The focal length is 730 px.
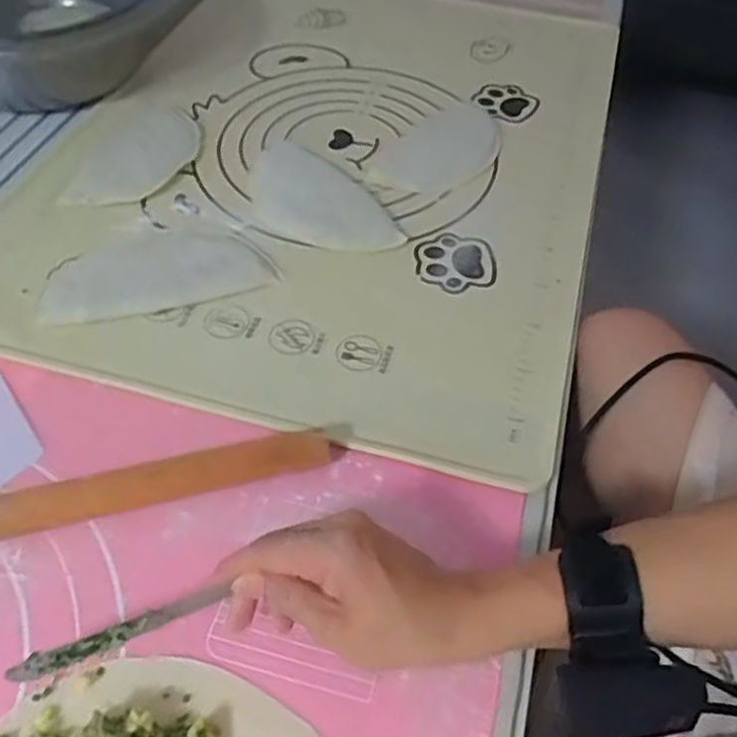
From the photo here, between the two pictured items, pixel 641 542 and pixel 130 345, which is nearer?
pixel 641 542

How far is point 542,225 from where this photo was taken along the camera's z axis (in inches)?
26.66

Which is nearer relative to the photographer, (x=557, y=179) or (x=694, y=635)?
(x=694, y=635)

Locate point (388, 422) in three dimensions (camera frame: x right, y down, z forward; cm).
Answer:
(1.4, 3.7, 50.5)

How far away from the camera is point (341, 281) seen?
586 mm

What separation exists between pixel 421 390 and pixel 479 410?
0.044m

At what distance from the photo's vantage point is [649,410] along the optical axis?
1.746ft

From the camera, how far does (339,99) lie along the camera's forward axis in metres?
0.774

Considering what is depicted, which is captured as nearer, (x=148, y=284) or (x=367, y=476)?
(x=367, y=476)

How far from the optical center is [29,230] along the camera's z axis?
61.5 cm

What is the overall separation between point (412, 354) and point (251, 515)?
17.3cm

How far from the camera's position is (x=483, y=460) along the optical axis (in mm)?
485

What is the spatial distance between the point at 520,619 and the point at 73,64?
2.095ft

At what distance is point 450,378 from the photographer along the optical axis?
1.776 ft

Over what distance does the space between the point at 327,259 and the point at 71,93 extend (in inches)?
13.35

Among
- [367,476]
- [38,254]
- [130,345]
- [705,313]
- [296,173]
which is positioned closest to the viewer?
[367,476]

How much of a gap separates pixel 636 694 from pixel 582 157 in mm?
1084

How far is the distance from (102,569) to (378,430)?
0.626 feet

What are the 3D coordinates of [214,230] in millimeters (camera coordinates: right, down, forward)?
(-130, -117, 618)

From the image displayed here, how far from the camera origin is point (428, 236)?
0.643m

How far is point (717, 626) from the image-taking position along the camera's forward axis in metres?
0.350

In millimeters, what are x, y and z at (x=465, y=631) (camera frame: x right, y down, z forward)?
(47, 127, 351)

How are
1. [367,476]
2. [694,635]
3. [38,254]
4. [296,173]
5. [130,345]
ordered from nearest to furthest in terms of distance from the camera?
1. [694,635]
2. [367,476]
3. [130,345]
4. [38,254]
5. [296,173]
